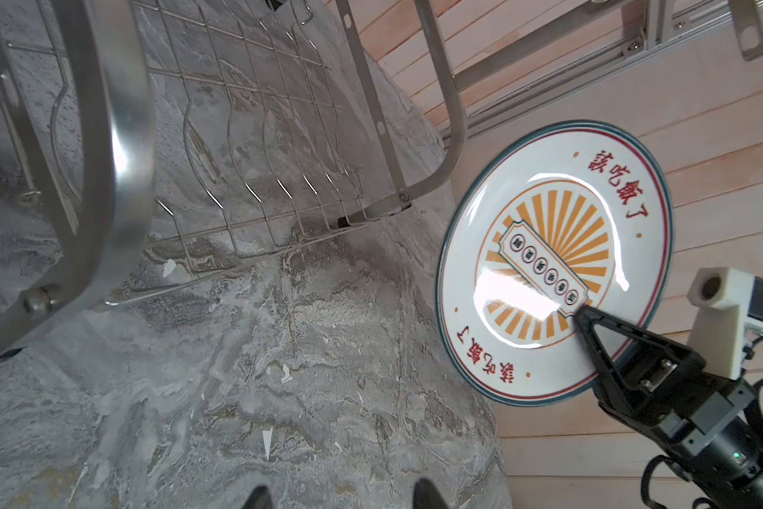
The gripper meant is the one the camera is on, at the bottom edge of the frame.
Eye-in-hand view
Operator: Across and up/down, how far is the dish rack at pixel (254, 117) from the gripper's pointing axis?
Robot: left: 7.8 cm; up: 4.6 cm
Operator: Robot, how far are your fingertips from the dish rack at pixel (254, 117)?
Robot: about 31.7 cm
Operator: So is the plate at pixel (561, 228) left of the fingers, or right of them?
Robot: right
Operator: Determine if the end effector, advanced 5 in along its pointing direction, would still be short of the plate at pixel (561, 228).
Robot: yes
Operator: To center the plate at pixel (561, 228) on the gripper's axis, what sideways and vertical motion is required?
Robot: right: 17.6 cm; down: 2.6 cm
